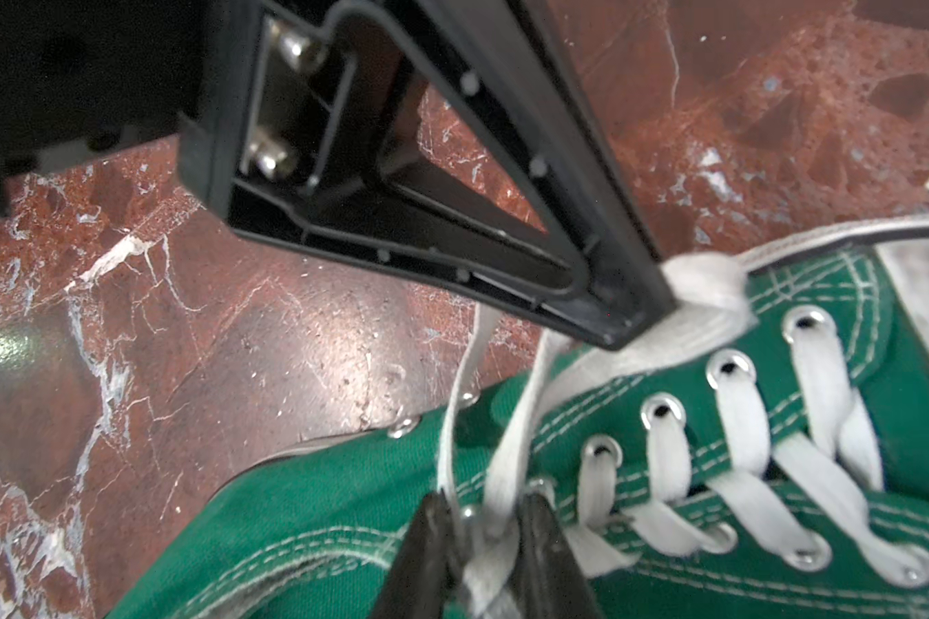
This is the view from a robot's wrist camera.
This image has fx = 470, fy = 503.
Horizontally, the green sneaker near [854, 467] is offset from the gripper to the right.
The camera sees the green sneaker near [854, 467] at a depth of 3.7 inches.
